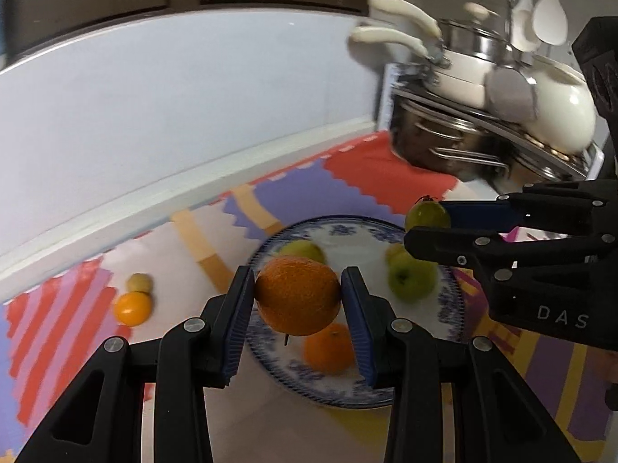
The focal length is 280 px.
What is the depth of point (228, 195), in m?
0.35
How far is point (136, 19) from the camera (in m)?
0.23
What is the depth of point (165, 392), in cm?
4.9
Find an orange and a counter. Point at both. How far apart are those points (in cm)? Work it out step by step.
Orange: at (298, 295), depth: about 10.8 cm
Counter: at (255, 428), depth: about 15.2 cm
Offset in the image plane: about 13.1 cm
Depth offset = 15.2 - 10.8 = 4.4 cm
Straight-line distance = sqrt(offset in the image plane^2 + depth offset^2) = sqrt(13.1^2 + 4.4^2) = 13.8 cm
